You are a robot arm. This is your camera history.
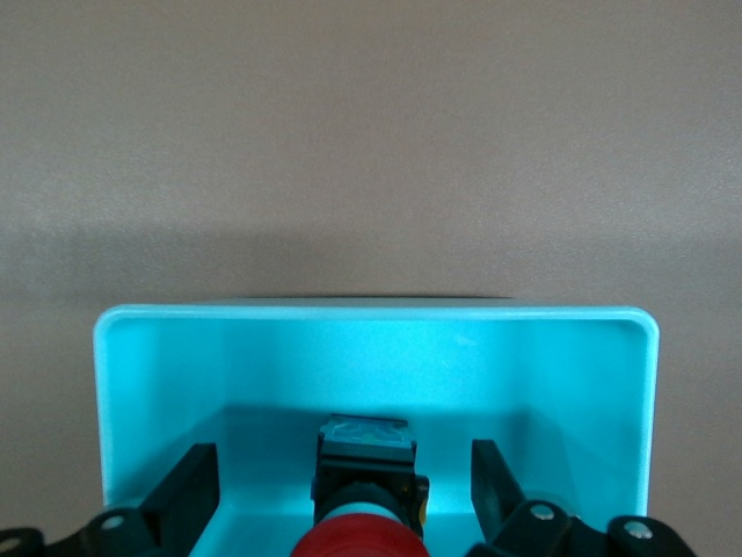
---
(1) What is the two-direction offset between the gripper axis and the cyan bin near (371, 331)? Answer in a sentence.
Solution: In its own frame, the gripper should go toward the cyan bin near (371, 331) by 0.4 in right and 1.6 in up.
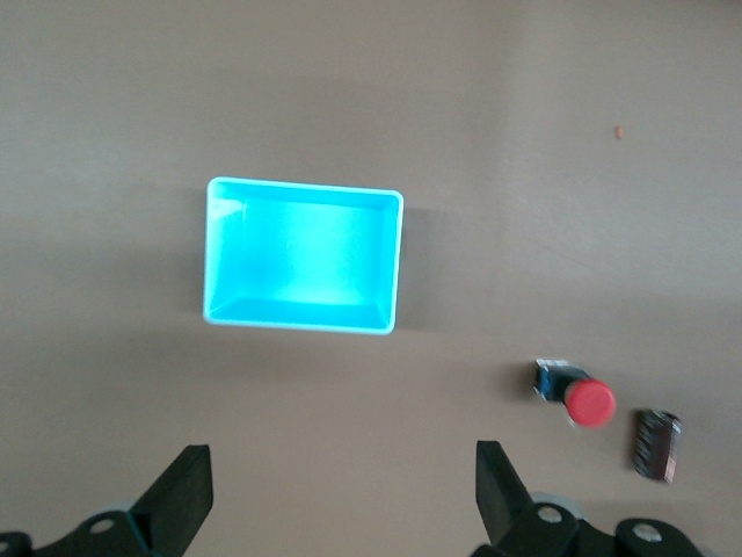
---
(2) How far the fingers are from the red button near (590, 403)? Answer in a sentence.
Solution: The distance from the fingertips to the red button near (590, 403) is 10.5 in.
